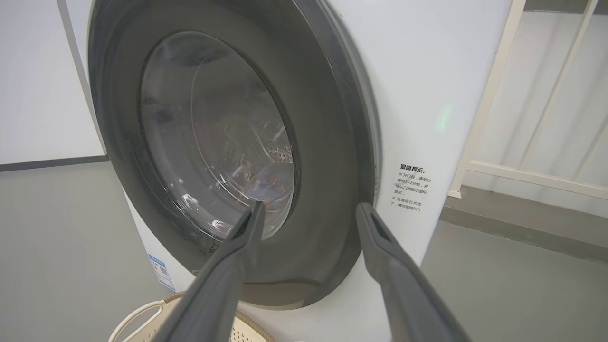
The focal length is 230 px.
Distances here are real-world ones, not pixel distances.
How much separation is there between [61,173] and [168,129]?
4.697 ft

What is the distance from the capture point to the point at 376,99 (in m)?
0.204

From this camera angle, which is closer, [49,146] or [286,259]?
[286,259]

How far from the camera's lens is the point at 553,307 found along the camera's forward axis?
0.581 m

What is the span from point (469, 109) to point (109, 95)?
0.448 meters

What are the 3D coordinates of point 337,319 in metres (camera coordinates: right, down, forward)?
(0.047, 0.214, 0.327)

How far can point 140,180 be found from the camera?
15.41 inches

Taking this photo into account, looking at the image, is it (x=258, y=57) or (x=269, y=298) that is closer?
(x=258, y=57)

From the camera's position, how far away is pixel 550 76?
737 millimetres

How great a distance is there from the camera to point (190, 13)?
22.1cm

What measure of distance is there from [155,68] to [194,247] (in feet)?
0.905

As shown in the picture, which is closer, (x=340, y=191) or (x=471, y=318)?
(x=340, y=191)

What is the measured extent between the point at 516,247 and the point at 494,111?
50.2cm

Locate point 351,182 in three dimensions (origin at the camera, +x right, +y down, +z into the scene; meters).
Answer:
(0.040, 0.011, 0.196)

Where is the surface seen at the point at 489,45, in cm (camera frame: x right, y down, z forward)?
(13.0, -8.8, 15.8)

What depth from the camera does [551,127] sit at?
2.575 feet

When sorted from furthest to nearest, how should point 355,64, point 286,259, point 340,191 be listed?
point 286,259 > point 340,191 > point 355,64

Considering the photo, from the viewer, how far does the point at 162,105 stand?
34.9 cm

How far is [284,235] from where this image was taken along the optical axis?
281 mm

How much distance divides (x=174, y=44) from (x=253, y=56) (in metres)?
0.132

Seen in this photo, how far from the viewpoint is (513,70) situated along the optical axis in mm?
777

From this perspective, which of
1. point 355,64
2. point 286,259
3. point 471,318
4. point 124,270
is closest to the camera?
point 355,64

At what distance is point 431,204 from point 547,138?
968 millimetres
